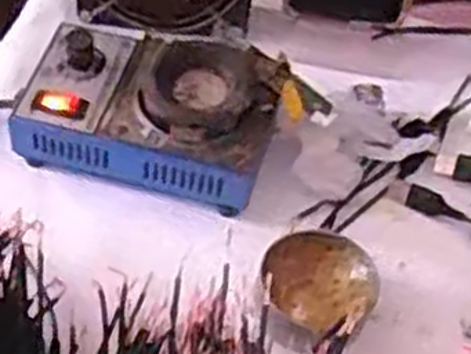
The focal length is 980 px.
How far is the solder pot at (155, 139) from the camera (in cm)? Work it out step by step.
Edge pixels: (27, 81), (269, 144)
Actual size ~ 15.2 cm
Size in pixels = sqrt((269 - 27)**2 + (144 - 81)**2) = 250 px
Depth = focal length * actual size / size in pixels = 980 * 15.2 / 250 = 59.6 cm
